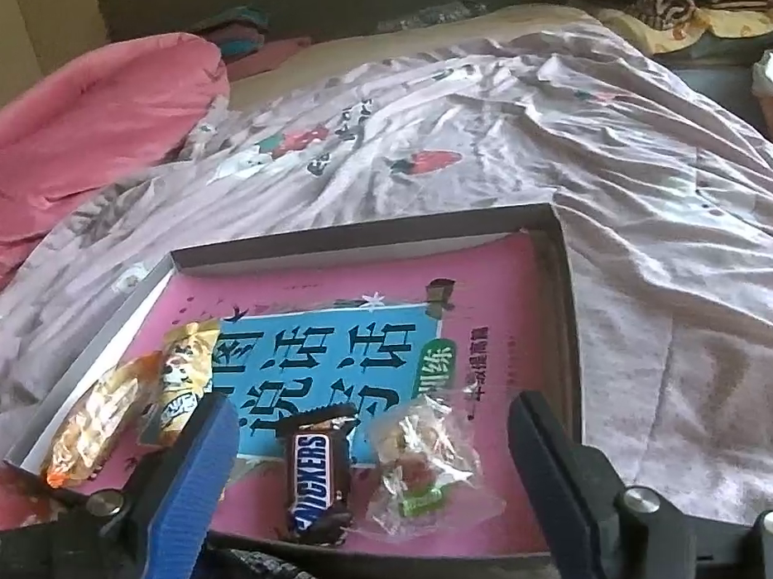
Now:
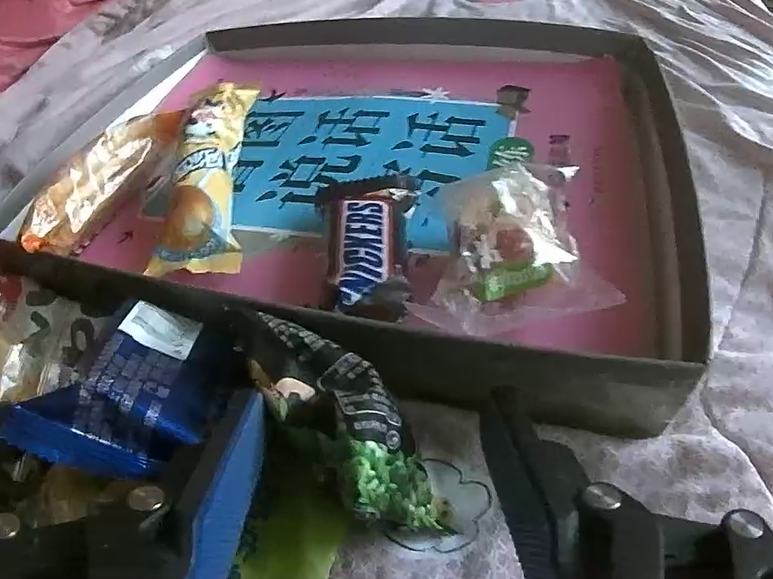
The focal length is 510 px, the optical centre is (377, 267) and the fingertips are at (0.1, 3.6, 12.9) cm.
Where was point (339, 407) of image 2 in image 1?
out of view
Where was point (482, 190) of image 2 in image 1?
[393, 429]
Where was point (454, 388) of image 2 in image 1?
[390, 578]
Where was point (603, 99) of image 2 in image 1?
[520, 279]
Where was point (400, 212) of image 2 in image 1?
[342, 438]
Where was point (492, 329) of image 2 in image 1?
[413, 535]
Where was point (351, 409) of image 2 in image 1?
out of view
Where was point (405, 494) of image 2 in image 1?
out of view
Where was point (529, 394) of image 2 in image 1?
out of view
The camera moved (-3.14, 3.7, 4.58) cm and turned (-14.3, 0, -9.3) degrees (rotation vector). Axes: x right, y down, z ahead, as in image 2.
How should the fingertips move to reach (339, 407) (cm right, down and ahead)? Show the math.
Match in image 1: out of view, so can't triangulate
Estimated depth ≈ 11.1 cm
Right of the camera = (x - centre x) × depth / focal length = (339 - 377) × 11.1 / 510 = -0.8 cm
Down from the camera = (y - centre y) × depth / focal length = (407 - 267) × 11.1 / 510 = 3.0 cm
From the fingertips = (right, down, depth) - fingertips = (-0.8, 3.0, 11.1) - (0.1, 3.6, 12.9) = (-0.9, -0.6, -1.8) cm
Between the fingers? yes
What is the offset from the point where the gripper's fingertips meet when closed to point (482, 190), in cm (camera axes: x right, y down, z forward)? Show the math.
Match in image 1: (393, 429)
Lens distortion: too large to triangulate
Estimated depth ≈ 15.1 cm
Right of the camera = (x - centre x) × depth / focal length = (482 - 377) × 15.1 / 510 = 3.1 cm
Down from the camera = (y - centre y) × depth / focal length = (190 - 267) × 15.1 / 510 = -2.3 cm
From the fingertips = (right, down, depth) - fingertips = (3.1, -2.3, 15.1) - (0.1, 3.6, 12.9) = (3.0, -5.9, 2.2) cm
Between the fingers? no
